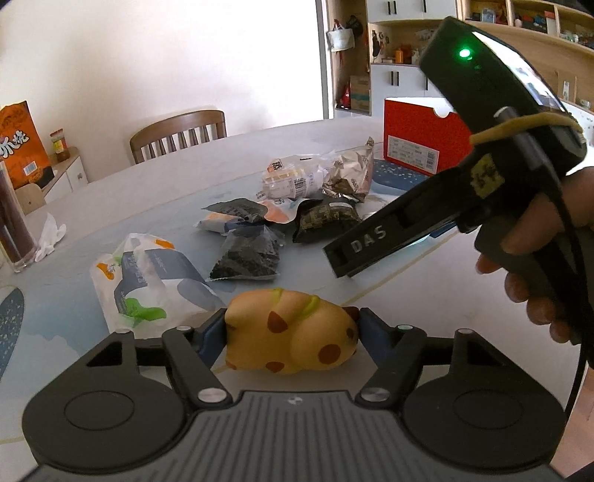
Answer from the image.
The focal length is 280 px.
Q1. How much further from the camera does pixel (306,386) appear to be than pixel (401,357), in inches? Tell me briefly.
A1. The distance from the camera to pixel (306,386) exceeds that to pixel (401,357) by 3 in.

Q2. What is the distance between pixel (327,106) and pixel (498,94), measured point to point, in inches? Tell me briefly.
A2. The Euclidean distance from pixel (327,106) to pixel (498,94) measures 139 in.

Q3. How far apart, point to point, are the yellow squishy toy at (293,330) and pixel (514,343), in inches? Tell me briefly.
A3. Pixel (514,343) lies at a distance from the yellow squishy toy at (293,330) of about 7 in.

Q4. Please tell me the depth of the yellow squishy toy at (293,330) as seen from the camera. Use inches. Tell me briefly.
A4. The distance from the camera to the yellow squishy toy at (293,330) is 5 in.

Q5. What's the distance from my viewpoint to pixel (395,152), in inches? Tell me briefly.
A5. Pixel (395,152) is at a depth of 16 in.

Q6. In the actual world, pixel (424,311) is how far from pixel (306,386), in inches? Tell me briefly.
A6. The direct distance between pixel (424,311) and pixel (306,386) works out to 4 in.

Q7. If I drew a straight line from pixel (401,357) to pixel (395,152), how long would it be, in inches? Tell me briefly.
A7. Pixel (401,357) and pixel (395,152) sit about 16 in from each other.

